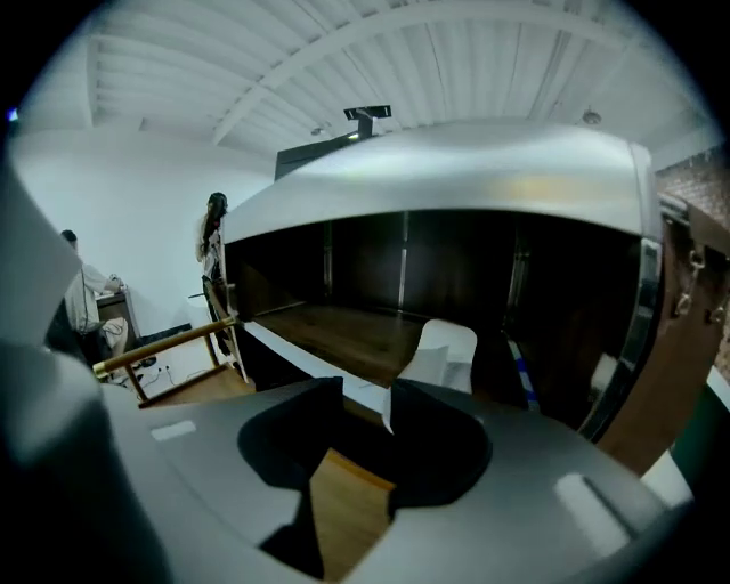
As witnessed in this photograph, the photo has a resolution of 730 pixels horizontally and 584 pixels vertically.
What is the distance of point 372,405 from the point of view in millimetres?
220

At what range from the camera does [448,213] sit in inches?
19.54

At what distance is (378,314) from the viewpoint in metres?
0.561

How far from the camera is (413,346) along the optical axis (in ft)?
1.166

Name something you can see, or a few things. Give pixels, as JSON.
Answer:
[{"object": "white slipper", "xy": [439, 354]}, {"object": "shelf", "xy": [343, 325]}]

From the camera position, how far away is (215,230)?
1.045m
